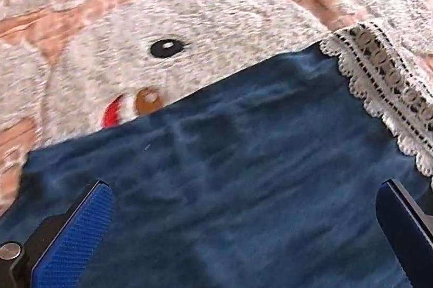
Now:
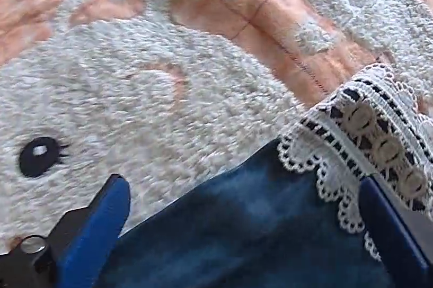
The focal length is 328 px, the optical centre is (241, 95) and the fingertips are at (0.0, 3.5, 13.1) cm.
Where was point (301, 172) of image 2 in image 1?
[330, 55]
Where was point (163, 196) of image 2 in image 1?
[251, 63]
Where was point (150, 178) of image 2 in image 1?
[244, 59]
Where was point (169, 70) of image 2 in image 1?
[258, 13]
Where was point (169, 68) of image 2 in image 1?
[258, 12]
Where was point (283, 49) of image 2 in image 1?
[327, 10]
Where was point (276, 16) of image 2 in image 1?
out of view
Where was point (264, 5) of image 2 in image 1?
out of view
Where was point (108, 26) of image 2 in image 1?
out of view
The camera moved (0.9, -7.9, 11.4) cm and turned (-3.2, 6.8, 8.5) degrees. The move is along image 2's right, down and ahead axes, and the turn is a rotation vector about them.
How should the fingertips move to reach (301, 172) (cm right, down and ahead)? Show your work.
Same point in image 1: (330, 55)
Lens distortion: small
Corrected for the turn = (330, 55) rotated by (3.2, -6.8, -8.5) degrees = (282, 28)
Shift in y = 28 - 172 = -144 px
Pixels from centre = 28 - 95 = -67 px
Depth = (focal length · move down - pixels from centre · move ahead) / shift = (328 · (-7.9) - (-67) · 11.4) / (-144) = (-2591.2 - (-763.8)) / (-144) = -1827.4 / (-144) = 12.7 cm
Right of the camera = (x - centre x) · depth / focal length = (301 - 241) · 12.7 / 328 = 2.3 cm
Down from the camera = (y - centre y) · depth / focal length = (172 - 95) · 12.7 / 328 = 3.0 cm
Offset = (right, down, depth) - fingertips = (2.3, 3.0, 12.7) - (0.0, 3.5, 13.1) = (2.3, -0.5, -0.4) cm
Between the fingers? maybe
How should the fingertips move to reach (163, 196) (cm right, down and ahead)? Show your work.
Same point in image 1: (251, 63)
Lens distortion: small
Corrected for the turn = (251, 63) rotated by (3.2, -6.8, -8.5) degrees = (206, 46)
Shift in y = 46 - 196 = -150 px
Pixels from centre = 46 - 95 = -49 px
Depth = (focal length · move down - pixels from centre · move ahead) / shift = (328 · (-7.9) - (-49) · 11.4) / (-150) = (-2591.2 - (-558.6)) / (-150) = -2032.6 / (-150) = 13.6 cm
Right of the camera ≈ -3.4 cm
Down from the camera ≈ 4.4 cm
Offset = (right, down, depth) - fingertips = (-3.4, 4.4, 13.6) - (0.0, 3.5, 13.1) = (-3.4, 0.9, 0.5) cm
Between the fingers? maybe
